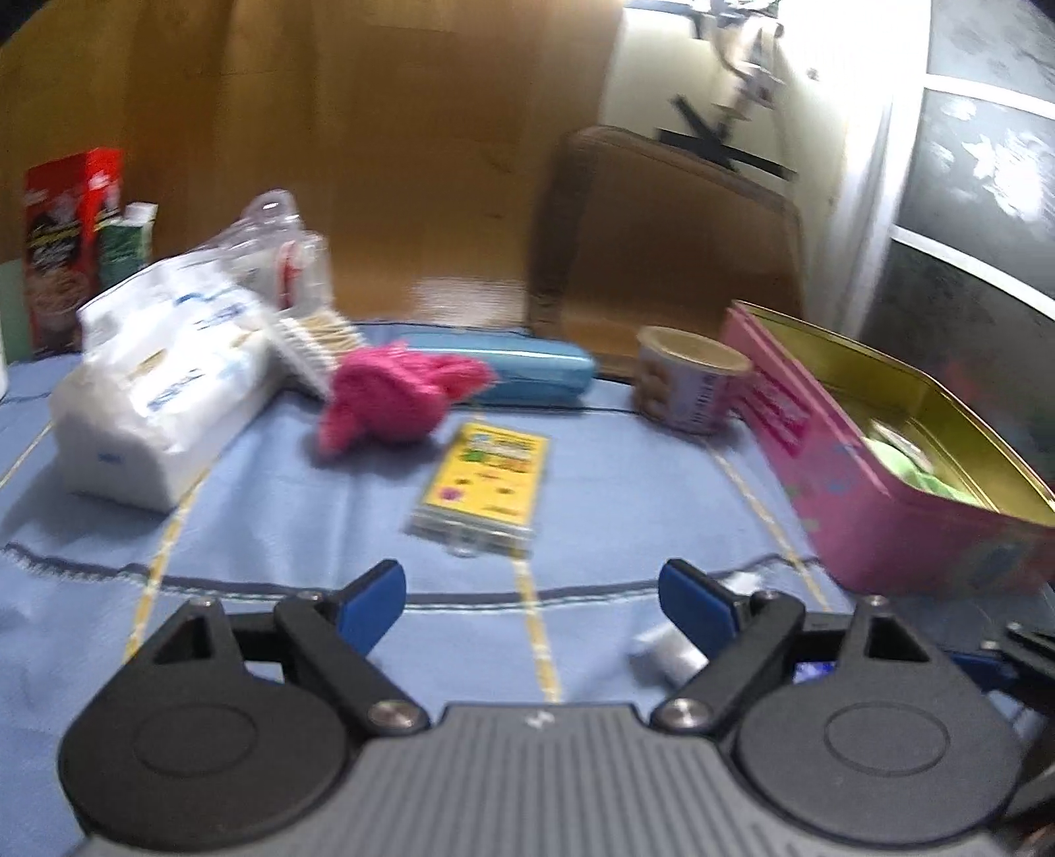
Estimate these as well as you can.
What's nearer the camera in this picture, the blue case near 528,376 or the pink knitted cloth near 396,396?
pink knitted cloth
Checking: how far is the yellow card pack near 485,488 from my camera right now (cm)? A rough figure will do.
23
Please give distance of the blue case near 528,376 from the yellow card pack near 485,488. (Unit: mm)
116
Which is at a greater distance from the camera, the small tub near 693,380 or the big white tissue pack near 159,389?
small tub
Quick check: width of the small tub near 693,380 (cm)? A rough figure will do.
7
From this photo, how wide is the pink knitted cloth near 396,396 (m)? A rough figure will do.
0.05
